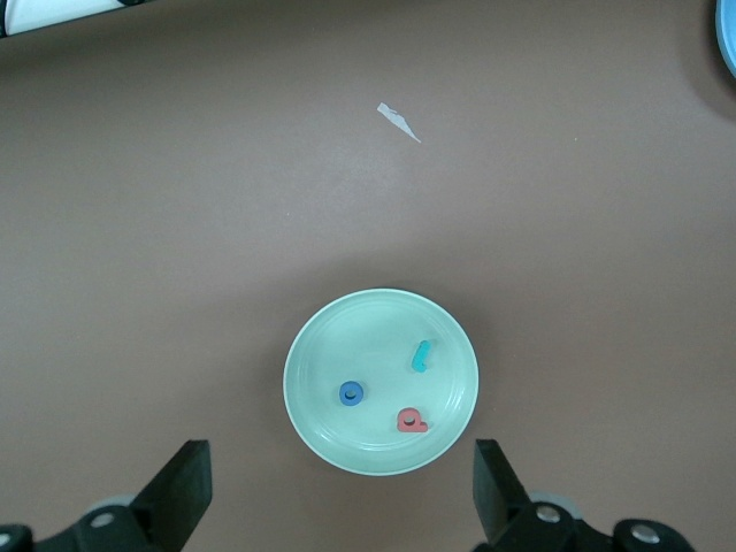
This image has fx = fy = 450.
Along where the gripper points, the separation between its tips and the green plate at x=345, y=334 is 29.9 cm.
